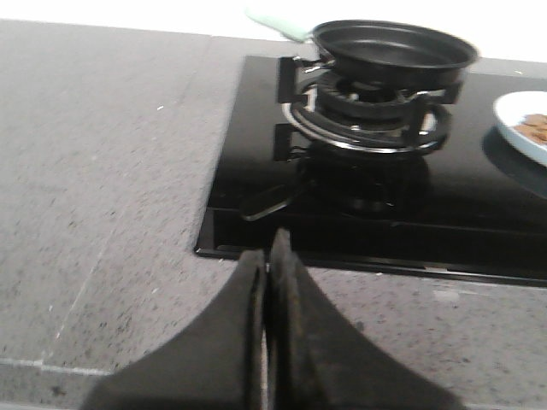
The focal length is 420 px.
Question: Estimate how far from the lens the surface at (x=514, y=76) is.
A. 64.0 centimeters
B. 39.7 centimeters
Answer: A

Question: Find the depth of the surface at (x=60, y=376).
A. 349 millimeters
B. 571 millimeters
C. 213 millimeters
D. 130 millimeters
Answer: C

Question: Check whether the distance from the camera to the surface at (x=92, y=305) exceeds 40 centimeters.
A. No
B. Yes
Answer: A

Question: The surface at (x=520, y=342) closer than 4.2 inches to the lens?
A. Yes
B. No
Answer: B

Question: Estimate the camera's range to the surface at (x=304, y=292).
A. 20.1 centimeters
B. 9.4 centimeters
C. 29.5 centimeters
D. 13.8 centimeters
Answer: B

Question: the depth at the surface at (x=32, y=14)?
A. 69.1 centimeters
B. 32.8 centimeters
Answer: A

